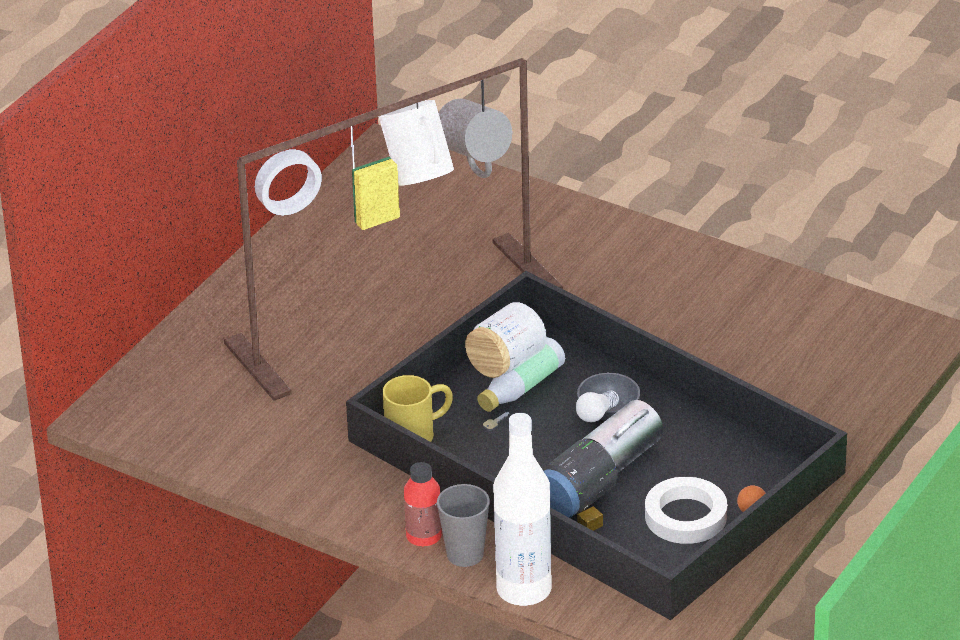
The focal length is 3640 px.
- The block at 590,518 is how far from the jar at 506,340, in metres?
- Approx. 0.32 metres
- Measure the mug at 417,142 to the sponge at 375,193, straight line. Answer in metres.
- Approx. 0.10 metres
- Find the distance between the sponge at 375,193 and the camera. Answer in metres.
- Approx. 5.33 metres
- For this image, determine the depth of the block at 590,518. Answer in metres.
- Approx. 5.11 metres
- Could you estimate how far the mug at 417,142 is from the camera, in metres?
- Approx. 5.32 metres
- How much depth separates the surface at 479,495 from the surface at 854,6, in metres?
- Approx. 2.69 metres
